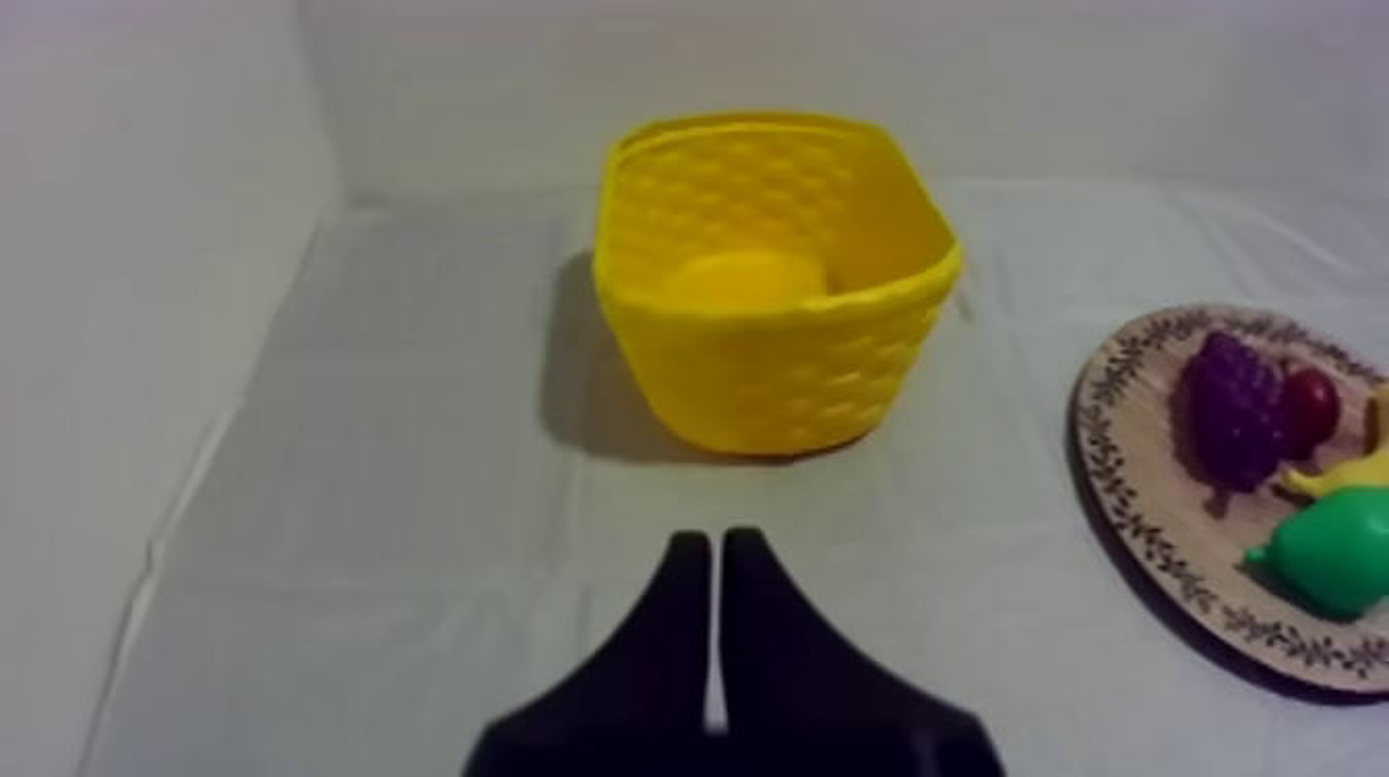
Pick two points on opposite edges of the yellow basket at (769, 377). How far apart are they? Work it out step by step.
Actual span ≈ 17.6 cm
Edges: (596, 284), (951, 284)
Span in the image = 951 - 596 = 355 px
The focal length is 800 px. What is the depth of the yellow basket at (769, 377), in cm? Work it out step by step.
Distance = focal length · actual span / span in the image = 800 · 17.6 / 355 = 39.7 cm
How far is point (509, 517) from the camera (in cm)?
42.7
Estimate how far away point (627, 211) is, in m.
0.52
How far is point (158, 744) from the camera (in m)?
0.32
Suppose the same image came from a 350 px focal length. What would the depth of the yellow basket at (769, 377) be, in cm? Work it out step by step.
Distance = focal length · actual span / span in the image = 350 · 17.6 / 355 = 17.4 cm
